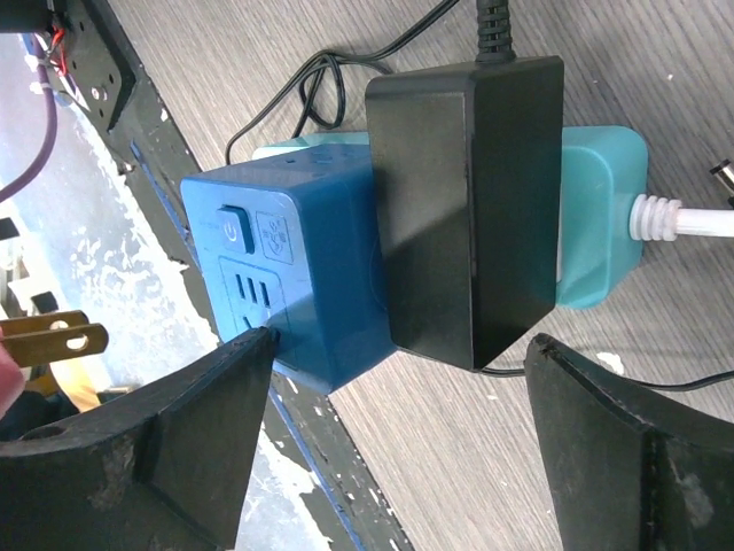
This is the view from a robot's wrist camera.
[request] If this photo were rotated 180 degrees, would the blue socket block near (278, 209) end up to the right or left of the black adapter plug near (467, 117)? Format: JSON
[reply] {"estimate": "right"}
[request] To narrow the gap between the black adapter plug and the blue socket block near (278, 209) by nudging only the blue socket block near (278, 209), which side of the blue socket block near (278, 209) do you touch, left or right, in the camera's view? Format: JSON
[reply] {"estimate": "left"}
